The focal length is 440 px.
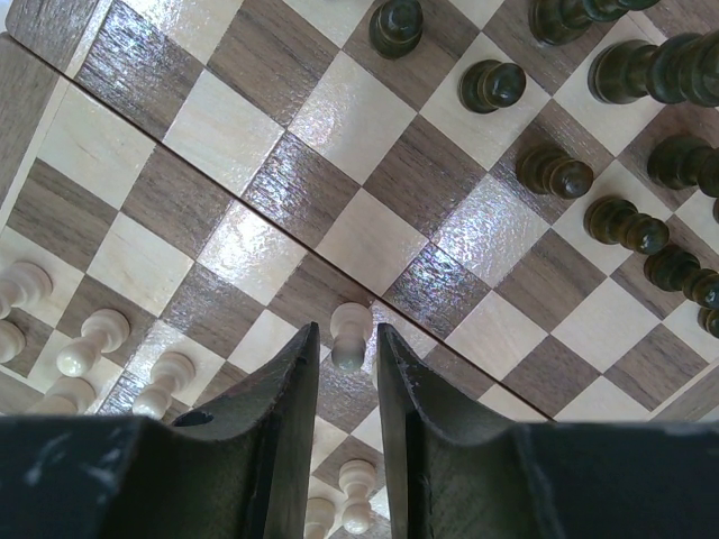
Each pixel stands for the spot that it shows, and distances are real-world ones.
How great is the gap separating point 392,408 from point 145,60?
4.98 inches

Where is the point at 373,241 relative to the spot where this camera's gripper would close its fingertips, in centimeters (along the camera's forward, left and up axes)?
(0.7, -0.9, 3.1)

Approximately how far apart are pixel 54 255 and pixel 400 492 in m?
0.15

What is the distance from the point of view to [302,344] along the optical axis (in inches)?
4.66

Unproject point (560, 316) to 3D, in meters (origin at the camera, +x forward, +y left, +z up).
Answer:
(0.166, -0.076, -0.016)

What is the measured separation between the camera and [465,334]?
16.9 cm

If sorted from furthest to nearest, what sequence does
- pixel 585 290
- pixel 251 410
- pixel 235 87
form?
1. pixel 585 290
2. pixel 235 87
3. pixel 251 410

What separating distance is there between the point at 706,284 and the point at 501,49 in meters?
0.10

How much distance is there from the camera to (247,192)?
15.0cm

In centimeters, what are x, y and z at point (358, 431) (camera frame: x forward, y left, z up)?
(18.8, 0.0, -6.8)

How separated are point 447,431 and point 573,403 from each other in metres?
0.14

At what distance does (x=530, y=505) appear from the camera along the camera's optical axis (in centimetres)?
3.3

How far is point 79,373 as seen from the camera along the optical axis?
0.485 ft

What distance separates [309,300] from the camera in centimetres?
16.4

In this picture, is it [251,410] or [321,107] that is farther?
[321,107]

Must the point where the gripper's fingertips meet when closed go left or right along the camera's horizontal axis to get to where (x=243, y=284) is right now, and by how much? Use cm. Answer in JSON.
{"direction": "left", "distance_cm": 3.9}

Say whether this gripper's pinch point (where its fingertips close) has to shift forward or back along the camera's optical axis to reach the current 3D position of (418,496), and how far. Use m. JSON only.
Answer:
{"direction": "back", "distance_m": 0.087}

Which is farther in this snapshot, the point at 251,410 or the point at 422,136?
the point at 422,136

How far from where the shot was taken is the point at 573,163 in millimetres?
121

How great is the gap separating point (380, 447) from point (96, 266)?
135 millimetres

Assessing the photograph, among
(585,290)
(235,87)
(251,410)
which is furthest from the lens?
(585,290)

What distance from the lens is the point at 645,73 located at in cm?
11.3

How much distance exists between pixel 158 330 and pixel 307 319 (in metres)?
0.06

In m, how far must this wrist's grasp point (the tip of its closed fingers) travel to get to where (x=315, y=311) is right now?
0.02

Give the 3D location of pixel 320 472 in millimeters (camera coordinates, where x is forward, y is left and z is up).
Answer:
(197, 17, -90)

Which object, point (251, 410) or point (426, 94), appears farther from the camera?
point (426, 94)

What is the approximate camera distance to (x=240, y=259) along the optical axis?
15.9cm
